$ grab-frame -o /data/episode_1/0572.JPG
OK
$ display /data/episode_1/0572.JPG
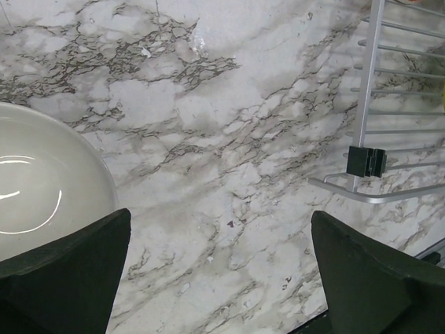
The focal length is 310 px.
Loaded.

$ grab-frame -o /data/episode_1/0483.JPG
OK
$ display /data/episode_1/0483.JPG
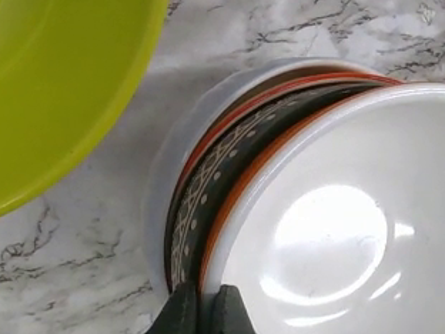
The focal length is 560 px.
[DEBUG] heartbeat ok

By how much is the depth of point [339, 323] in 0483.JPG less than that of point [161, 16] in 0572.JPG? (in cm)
7.3 cm
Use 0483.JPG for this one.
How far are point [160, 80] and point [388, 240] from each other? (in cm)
10.9 cm
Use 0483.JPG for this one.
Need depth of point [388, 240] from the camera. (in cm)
19.4 cm
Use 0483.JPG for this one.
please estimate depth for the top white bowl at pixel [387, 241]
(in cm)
19.4 cm
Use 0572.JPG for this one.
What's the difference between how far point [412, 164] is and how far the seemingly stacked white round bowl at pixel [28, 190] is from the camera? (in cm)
22.8 cm
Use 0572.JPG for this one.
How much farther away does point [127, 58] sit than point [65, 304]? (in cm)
17.2 cm
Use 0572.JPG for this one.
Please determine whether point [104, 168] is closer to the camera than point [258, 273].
yep
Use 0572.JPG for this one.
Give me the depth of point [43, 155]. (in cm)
24.3 cm
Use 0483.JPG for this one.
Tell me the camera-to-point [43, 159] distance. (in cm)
11.0 cm
